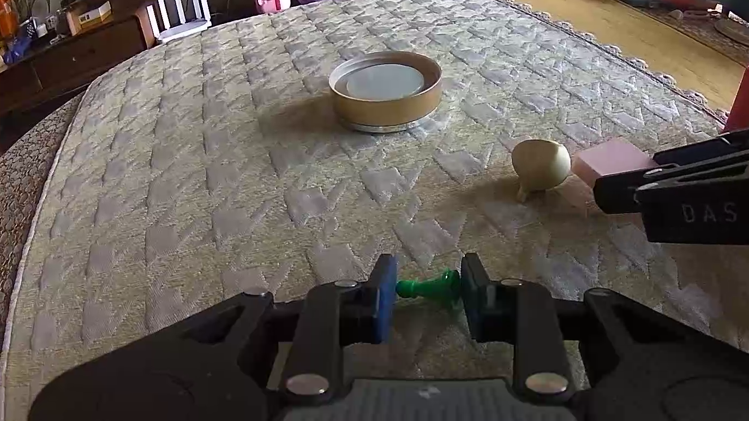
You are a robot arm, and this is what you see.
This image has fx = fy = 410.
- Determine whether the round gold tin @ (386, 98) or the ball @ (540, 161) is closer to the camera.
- the ball
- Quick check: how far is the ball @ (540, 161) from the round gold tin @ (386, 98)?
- 10.5 cm
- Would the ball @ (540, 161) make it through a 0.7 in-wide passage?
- no
